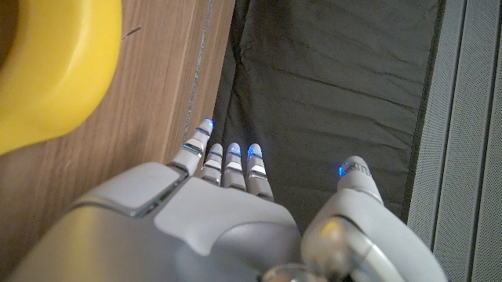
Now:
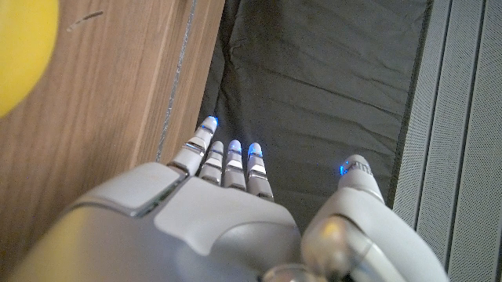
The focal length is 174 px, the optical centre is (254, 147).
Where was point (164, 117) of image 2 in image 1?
[185, 119]
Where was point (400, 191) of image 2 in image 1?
[418, 186]
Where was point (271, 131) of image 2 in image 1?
[283, 130]
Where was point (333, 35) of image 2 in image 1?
[343, 31]
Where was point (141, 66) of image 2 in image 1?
[168, 73]
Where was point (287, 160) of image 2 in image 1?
[300, 157]
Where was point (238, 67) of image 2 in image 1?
[249, 68]
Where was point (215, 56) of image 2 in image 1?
[226, 58]
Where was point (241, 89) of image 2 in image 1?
[252, 90]
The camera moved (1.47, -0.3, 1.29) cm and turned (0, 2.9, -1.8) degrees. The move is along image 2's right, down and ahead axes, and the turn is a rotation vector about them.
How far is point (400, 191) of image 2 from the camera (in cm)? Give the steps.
In image 1: (418, 186)
Lens distortion: small
With the camera's turn undone = (418, 186) rotated by (0, -2.9, 1.8) degrees = (401, 189)
Disparity in y = 189 − 191 = -2 px, too small to triangulate
Estimated depth ≈ 119.3 cm
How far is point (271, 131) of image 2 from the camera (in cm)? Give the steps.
In image 1: (283, 130)
Lens distortion: small
With the camera's turn undone = (283, 130) rotated by (0, -2.9, 1.8) degrees = (275, 131)
Disparity in x = 275 − 271 = 4 px, too small to triangulate
Estimated depth ≈ 63.0 cm
